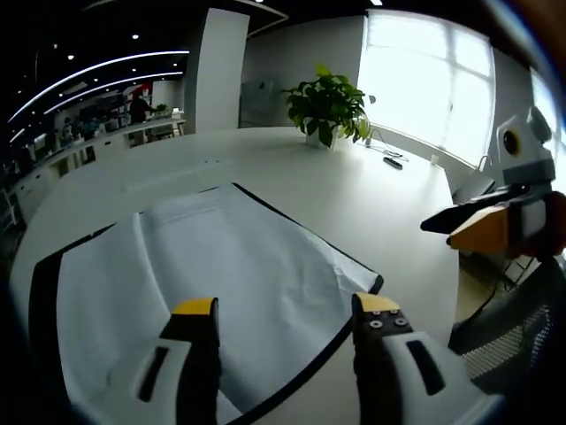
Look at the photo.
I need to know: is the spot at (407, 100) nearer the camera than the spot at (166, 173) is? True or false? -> false
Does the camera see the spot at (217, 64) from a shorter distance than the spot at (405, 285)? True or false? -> false
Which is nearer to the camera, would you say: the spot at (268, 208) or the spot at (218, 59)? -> the spot at (268, 208)
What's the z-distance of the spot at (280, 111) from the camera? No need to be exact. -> roughly 9 ft
